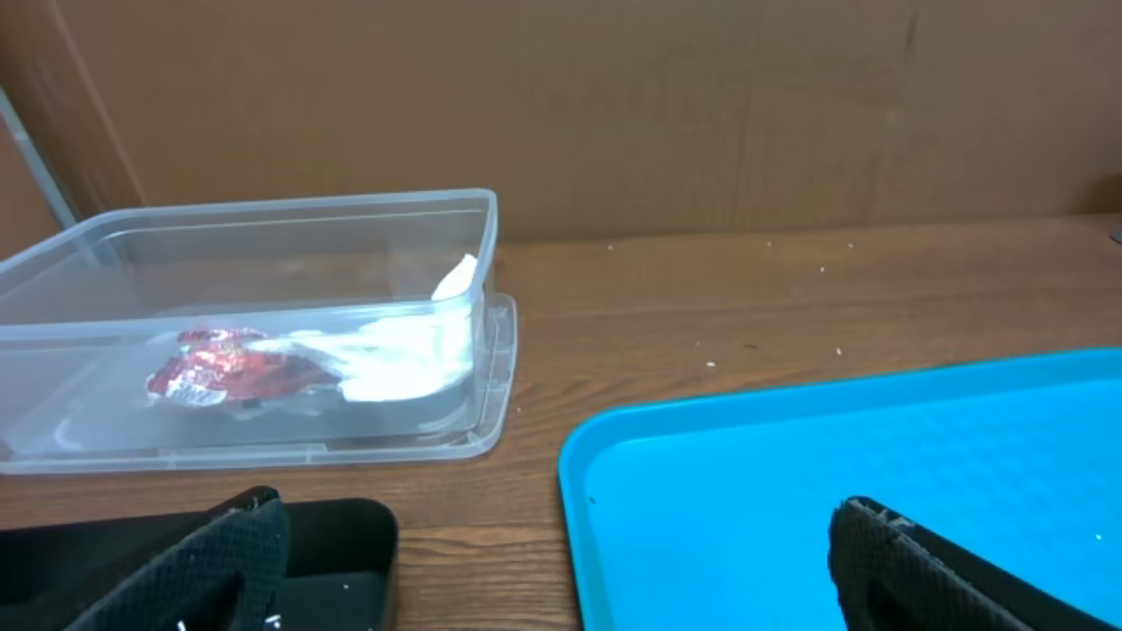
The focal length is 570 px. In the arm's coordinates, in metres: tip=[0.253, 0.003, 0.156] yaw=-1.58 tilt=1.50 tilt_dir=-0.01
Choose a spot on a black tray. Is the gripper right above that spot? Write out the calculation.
Black tray: pixel (337, 595)
Going straight down, the gripper lands: below the picture
Offset right in the picture ≈ -0.111 m
Offset up in the picture ≈ 0.097 m
Picture right, in the arm's axes = (cos(yaw), sin(yaw)) = (cos(-1.58), sin(-1.58)) = (-0.009, -1.000)
Picture up, in the arm's axes = (-sin(yaw), cos(yaw)) = (1.000, -0.009)
Move = offset right * picture right + offset up * picture up = -0.111 * (-0.009, -1.000) + 0.097 * (1.000, -0.009) = (0.098, 0.110) m
Target = tip + move = (0.253, 0.003) + (0.098, 0.110) = (0.351, 0.113) m
Distance to move = sqrt(0.098^2 + 0.110^2) = 0.147 m
Lined up (within 0.02 m)? 0.147 >= 0.02, so no
